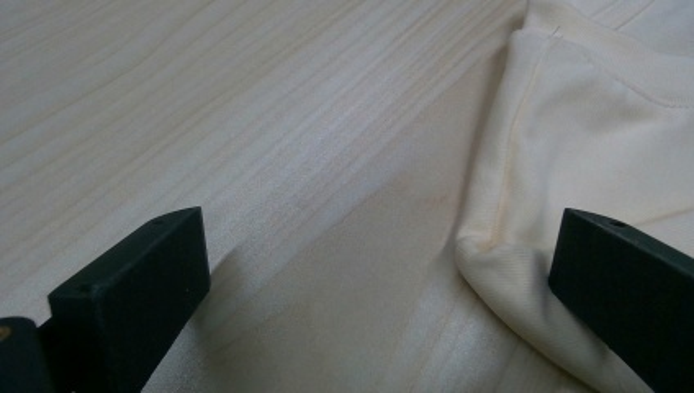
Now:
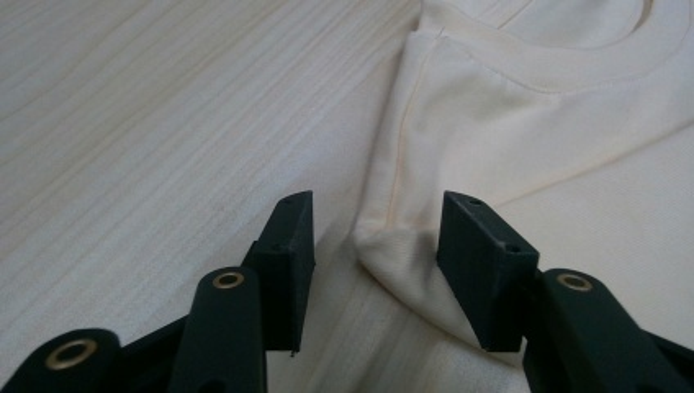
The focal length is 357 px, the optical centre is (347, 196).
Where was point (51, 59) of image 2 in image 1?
[135, 39]
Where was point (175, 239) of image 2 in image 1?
[256, 235]
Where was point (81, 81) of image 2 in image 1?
[162, 61]
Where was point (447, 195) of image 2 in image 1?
[572, 213]
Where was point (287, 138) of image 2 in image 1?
[376, 135]
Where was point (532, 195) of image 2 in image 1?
[660, 221]
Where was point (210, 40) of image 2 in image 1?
[295, 27]
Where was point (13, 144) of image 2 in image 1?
[94, 121]
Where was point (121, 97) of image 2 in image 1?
[203, 80]
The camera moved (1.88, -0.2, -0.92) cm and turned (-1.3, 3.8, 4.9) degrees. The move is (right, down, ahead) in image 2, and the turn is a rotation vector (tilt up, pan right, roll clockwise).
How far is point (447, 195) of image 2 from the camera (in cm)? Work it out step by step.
Same point in image 1: (572, 213)
Lens distortion: small
With the camera's turn undone = (572, 213) rotated by (1.3, -3.8, -4.9) degrees = (540, 187)
Parallax in x = 540 − 447 = 93 px
Pixels from centre = 540 − 347 = 193 px
Depth = (focal length × move right − pixels from centre × move ahead) ÷ parallax = (357 × 1.88 − 193 × (-0.92)) ÷ 93 = (671.16 − (-177.56)) ÷ 93 = 848.72 ÷ 93 = 9.1 cm
